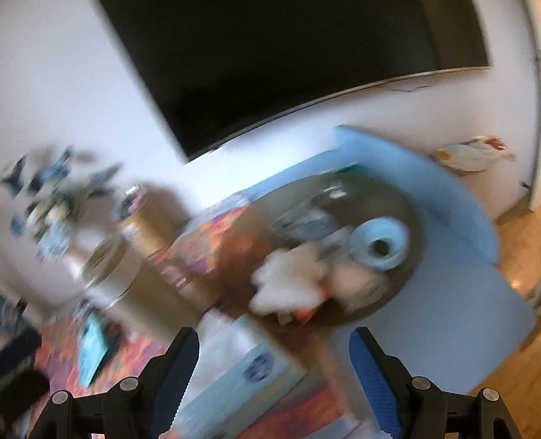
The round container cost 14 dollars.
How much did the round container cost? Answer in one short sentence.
The round container cost 14 dollars.
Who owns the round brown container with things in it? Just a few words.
Can't tell from the photo.
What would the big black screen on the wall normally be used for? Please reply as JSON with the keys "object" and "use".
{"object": "black screen", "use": "watching videos or TV programmes"}
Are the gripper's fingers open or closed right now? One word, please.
Open
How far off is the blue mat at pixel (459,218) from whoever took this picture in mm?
roughly 298 millimetres
